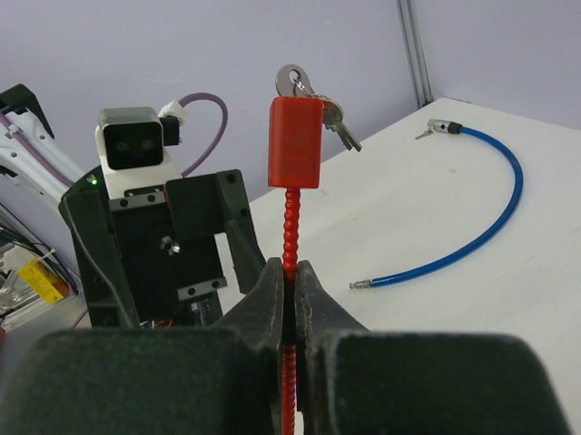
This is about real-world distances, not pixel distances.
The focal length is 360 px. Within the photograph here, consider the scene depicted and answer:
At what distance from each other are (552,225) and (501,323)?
0.593 ft

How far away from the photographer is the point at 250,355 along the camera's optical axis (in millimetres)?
43

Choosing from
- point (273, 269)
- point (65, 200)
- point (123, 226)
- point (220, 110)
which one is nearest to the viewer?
point (273, 269)

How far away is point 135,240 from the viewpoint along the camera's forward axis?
263mm

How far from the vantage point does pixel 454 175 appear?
655 millimetres

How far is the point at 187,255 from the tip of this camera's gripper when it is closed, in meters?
0.158

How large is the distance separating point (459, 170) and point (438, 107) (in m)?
0.298

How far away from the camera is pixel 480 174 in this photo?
0.630 metres

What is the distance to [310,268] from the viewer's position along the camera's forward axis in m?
0.127

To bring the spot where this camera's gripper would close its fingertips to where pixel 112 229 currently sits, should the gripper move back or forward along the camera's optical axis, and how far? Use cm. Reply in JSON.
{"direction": "forward", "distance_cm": 9.2}

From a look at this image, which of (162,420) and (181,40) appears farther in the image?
(181,40)

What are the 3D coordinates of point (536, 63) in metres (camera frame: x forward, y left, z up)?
(0.631, -0.436, 0.284)

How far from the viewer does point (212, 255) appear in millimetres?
294

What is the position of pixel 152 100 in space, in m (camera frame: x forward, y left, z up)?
(0.759, 0.304, 0.262)

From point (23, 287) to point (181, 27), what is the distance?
2.494ft

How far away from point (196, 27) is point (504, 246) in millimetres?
698

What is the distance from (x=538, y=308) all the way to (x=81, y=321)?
0.819 metres

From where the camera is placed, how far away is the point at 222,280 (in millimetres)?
297

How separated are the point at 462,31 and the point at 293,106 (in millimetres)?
805

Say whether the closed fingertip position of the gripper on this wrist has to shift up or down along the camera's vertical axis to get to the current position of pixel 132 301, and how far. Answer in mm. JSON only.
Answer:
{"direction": "down", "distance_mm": 28}

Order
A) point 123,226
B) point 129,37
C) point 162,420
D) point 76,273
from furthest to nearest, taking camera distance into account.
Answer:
point 76,273 > point 129,37 > point 123,226 > point 162,420

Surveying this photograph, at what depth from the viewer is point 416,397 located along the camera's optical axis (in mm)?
31

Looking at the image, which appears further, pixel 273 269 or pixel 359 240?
pixel 359 240

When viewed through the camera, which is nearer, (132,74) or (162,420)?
(162,420)

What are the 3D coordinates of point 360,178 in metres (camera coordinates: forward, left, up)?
(0.770, -0.145, 0.094)

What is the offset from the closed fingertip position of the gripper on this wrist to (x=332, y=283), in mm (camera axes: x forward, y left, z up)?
(413, -62, -79)

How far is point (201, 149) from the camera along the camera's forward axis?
2.761 ft
